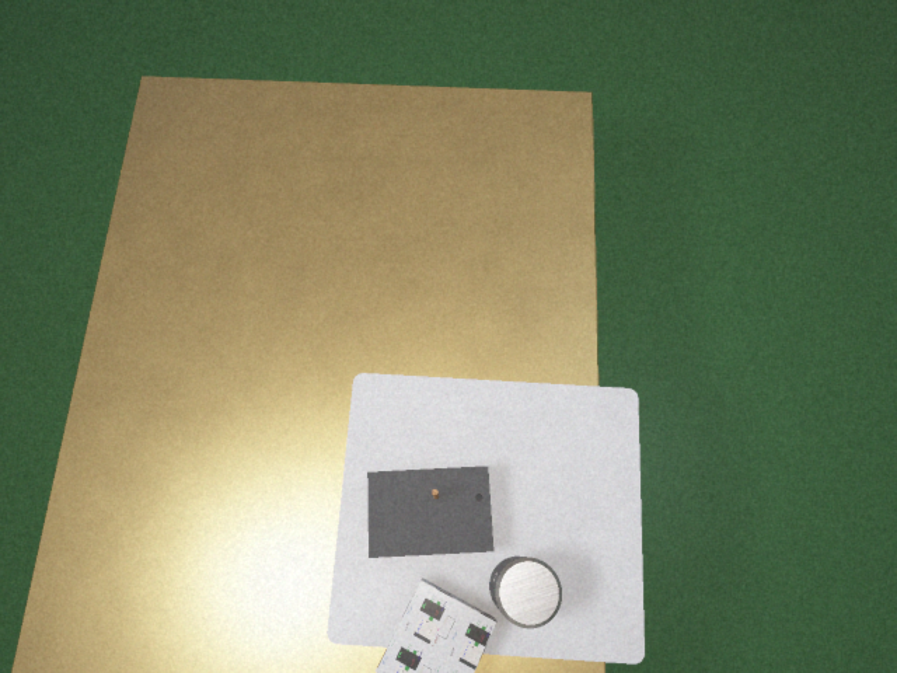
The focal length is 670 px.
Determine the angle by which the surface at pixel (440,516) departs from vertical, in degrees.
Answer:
90 degrees
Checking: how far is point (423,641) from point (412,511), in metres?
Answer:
0.13 meters
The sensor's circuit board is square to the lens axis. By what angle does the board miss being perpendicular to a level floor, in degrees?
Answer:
72 degrees
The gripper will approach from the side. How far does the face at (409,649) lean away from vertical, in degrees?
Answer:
90 degrees
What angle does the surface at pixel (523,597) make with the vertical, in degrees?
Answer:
90 degrees
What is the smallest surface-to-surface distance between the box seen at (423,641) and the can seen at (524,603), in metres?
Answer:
0.01 meters
